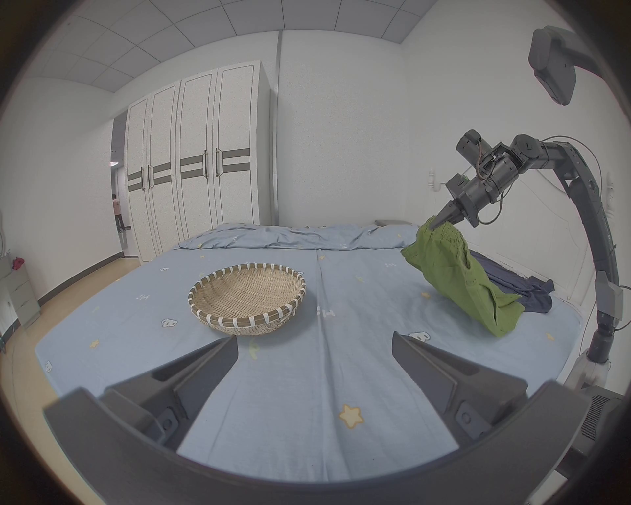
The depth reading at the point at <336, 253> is 82.8 cm.
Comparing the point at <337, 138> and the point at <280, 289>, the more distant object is the point at <337, 138>.
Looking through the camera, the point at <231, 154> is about 118.8 cm away.
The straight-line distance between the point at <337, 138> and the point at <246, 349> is 201.4 cm.
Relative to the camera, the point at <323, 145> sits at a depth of 166.9 cm.
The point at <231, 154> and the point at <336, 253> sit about 118.3 cm from each other.
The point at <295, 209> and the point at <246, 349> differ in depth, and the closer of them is the point at <246, 349>.
